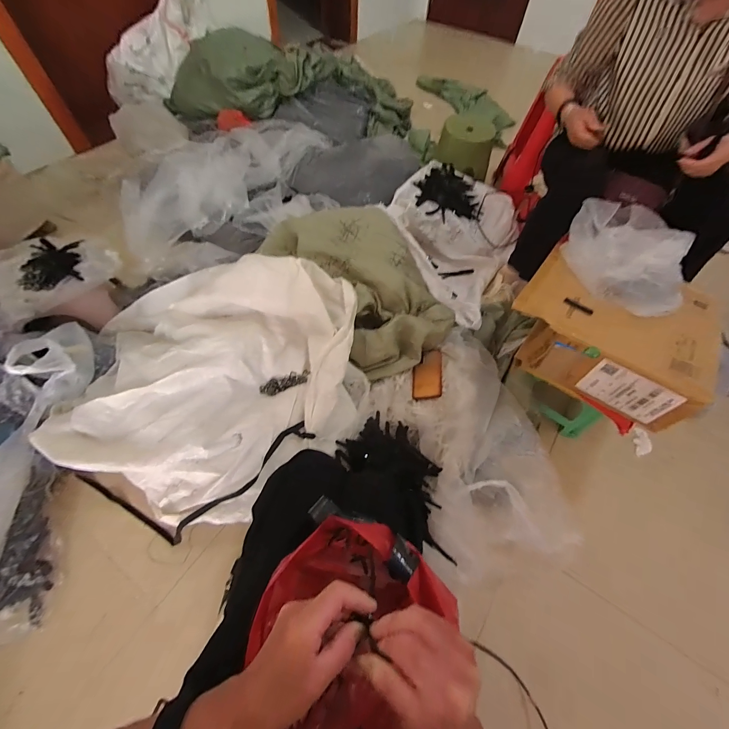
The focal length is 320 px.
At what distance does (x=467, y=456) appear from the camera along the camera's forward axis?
30.77 inches

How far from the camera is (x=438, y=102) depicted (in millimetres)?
2088

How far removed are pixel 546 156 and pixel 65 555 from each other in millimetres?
1796

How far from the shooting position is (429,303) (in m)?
0.89

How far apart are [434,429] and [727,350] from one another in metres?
1.08

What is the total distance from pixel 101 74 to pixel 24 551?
2.17m

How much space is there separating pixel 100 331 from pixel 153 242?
0.32 meters

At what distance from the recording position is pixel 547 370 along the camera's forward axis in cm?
74.0

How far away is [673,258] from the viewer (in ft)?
2.25

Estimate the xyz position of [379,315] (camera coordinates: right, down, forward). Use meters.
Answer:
(0.040, -0.136, 0.869)

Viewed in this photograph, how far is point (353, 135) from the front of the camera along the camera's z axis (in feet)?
5.03

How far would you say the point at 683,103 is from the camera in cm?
82.1

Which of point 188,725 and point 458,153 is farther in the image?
point 458,153

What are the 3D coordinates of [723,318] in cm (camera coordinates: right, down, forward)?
(139.3, -17.9, 122.8)

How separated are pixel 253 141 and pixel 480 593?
172.1 cm

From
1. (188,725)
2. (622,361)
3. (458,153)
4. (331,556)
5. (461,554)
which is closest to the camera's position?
(188,725)

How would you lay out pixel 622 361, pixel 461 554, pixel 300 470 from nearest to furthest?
1. pixel 300 470
2. pixel 622 361
3. pixel 461 554

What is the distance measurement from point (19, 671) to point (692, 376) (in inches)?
56.39

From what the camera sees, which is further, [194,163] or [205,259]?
[194,163]

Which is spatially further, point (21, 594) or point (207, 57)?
point (207, 57)

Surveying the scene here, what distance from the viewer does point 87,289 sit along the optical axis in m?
0.90

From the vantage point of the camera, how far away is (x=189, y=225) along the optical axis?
1136 millimetres

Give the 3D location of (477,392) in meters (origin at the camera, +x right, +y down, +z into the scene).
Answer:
(0.288, 0.070, 0.803)
